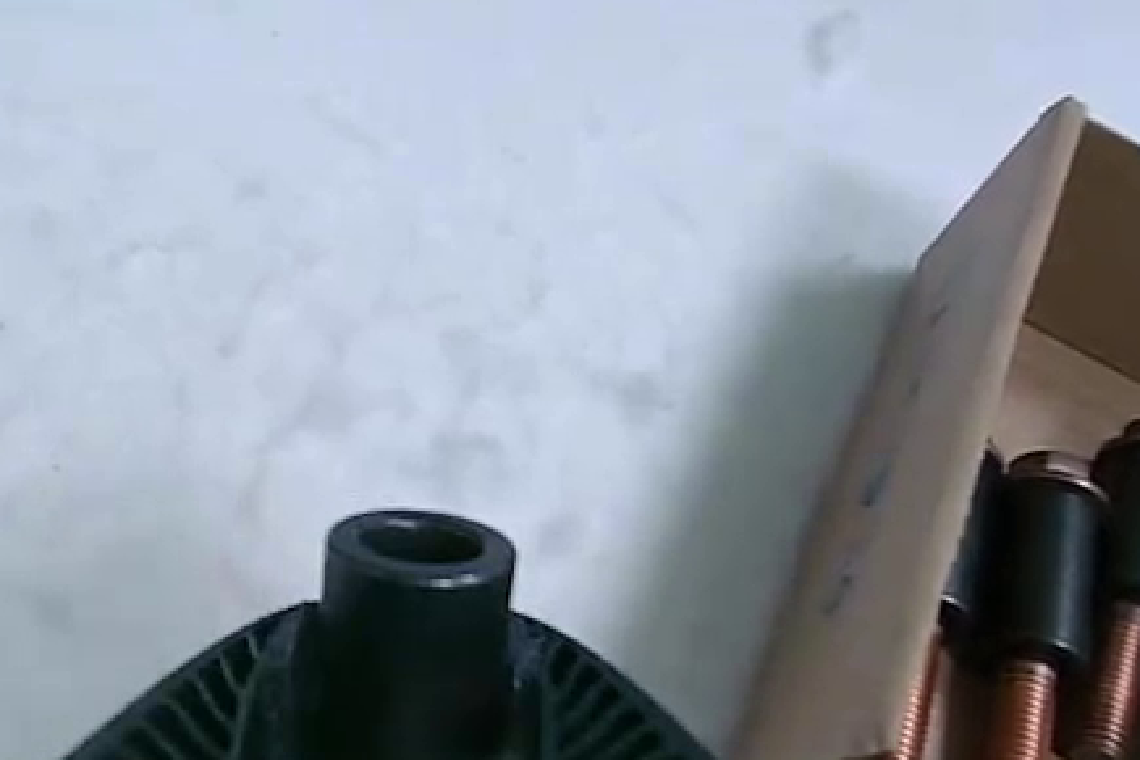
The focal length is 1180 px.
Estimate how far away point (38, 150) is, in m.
0.23
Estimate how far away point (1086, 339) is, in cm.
25.8
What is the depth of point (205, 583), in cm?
19.3
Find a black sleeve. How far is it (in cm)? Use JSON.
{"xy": [410, 698], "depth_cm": 12.0}
